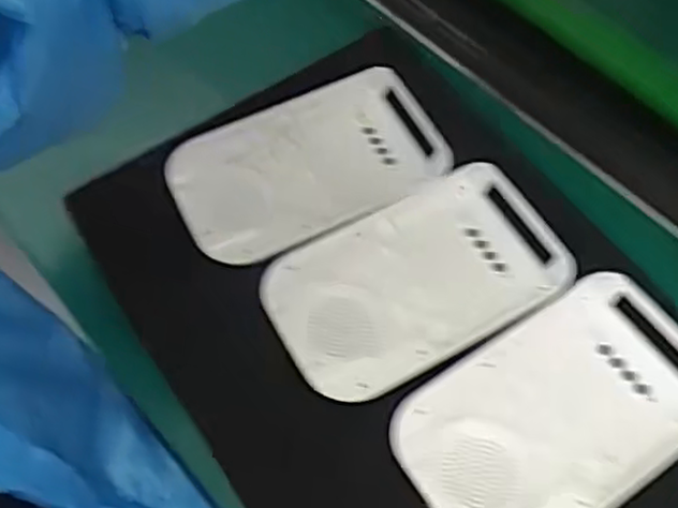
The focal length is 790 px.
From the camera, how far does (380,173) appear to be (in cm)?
48.8

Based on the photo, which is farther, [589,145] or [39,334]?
[589,145]

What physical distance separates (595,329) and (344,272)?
0.141m

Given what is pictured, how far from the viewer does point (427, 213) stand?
0.471 metres

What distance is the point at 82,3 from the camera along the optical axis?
1.083ft

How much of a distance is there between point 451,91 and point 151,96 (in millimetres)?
204

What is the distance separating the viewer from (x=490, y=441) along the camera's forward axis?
1.314 feet

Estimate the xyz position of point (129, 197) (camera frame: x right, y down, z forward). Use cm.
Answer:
(-12.4, -3.3, 46.9)

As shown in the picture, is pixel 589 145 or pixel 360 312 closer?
pixel 360 312

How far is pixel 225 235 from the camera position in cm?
45.1

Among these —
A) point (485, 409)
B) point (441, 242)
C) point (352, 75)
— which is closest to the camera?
point (485, 409)

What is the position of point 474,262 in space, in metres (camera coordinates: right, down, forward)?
(0.079, 0.005, 0.454)

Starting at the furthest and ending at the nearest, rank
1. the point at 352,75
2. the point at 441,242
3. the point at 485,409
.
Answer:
the point at 352,75 > the point at 441,242 > the point at 485,409

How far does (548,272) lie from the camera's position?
437mm

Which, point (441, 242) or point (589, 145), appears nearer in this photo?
point (441, 242)

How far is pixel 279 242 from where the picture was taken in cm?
45.2

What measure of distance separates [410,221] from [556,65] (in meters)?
0.179

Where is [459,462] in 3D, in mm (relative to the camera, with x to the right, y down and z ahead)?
(60, 103, 388)

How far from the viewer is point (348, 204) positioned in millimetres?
470

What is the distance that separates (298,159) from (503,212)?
132 mm

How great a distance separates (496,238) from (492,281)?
0.088 feet

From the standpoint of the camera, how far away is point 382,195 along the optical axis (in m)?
0.476

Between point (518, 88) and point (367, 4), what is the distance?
0.129 meters
